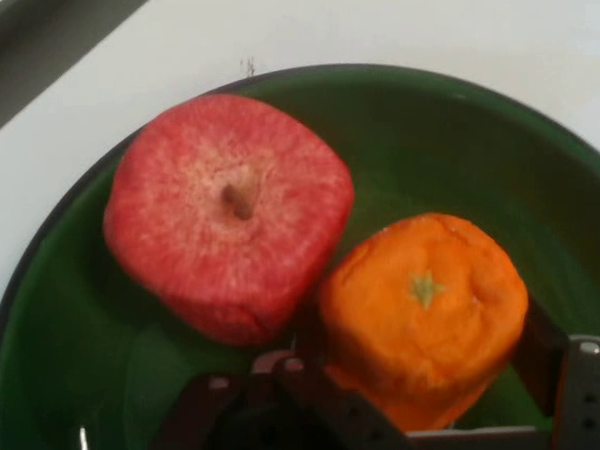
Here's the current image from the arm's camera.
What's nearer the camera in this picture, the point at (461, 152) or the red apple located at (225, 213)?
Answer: The red apple located at (225, 213) is closest.
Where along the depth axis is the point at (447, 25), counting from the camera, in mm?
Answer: Estimated at 279 mm.
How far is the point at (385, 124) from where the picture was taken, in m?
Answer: About 0.240 m from the camera.
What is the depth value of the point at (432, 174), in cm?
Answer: It's about 24.2 cm away.
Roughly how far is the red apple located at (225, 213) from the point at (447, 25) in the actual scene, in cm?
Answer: Straight line: 15.6 cm.
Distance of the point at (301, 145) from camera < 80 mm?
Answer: nope
